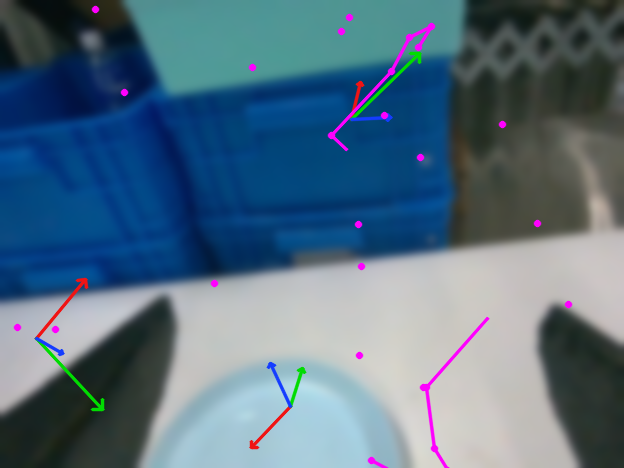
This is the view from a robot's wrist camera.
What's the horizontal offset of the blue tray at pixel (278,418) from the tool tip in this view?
Something like 1.7 inches to the left.
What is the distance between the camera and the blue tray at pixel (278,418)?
Maybe 14.0 inches.
